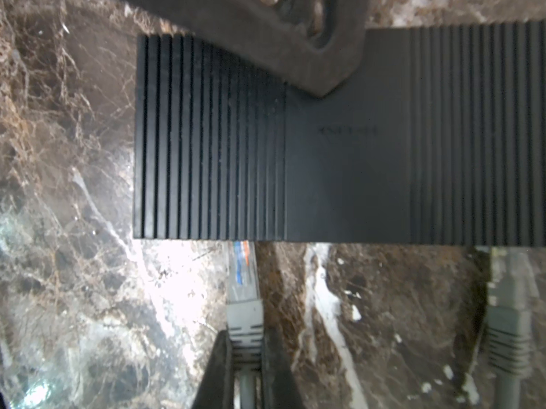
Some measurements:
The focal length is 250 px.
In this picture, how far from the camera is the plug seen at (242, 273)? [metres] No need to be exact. 0.08 m.
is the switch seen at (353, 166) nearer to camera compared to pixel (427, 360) Yes.
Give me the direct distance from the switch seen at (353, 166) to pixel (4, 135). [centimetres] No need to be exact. 15 cm.
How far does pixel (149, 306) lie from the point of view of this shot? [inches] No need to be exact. 4 in.
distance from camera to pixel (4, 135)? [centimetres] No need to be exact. 10 cm.
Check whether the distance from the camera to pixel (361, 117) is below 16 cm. Yes.
